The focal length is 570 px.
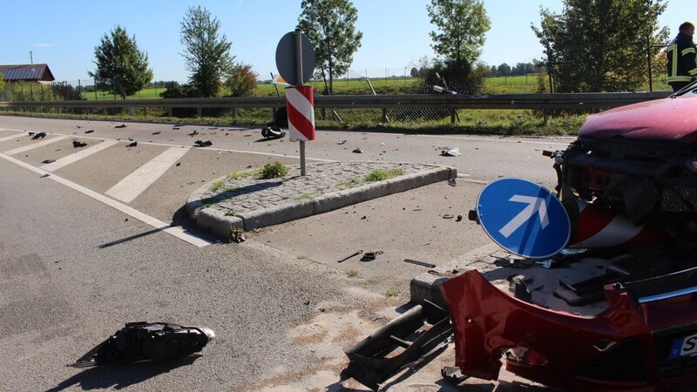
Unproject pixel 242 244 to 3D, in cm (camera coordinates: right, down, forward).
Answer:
(-107, 49, 574)

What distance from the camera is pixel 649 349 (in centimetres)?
241

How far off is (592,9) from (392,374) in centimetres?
2146

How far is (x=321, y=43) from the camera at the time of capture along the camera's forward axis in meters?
46.9

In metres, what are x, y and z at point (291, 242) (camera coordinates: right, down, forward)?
(-0.58, 0.47, 5.75)

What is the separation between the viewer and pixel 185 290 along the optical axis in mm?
4590

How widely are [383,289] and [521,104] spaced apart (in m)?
11.1

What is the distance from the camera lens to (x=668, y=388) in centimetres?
254

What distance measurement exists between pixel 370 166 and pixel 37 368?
5.76 m

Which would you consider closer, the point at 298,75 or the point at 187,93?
the point at 298,75

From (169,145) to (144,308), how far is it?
35.0ft

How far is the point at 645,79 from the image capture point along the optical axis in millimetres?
16656

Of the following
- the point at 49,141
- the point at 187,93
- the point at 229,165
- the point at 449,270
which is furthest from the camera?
the point at 187,93

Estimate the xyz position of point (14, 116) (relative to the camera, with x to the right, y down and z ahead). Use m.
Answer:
(-21.70, -5.18, 36.91)

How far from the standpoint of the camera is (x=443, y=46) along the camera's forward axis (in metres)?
44.0

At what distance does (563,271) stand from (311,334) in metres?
1.73

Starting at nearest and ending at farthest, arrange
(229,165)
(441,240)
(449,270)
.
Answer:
(449,270)
(441,240)
(229,165)

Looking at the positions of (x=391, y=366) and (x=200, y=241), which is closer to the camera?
(x=391, y=366)

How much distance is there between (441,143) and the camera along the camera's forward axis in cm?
1188

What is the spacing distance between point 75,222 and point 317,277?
406 centimetres

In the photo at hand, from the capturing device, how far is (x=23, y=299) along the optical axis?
15.3ft

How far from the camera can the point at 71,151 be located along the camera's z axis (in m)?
14.7
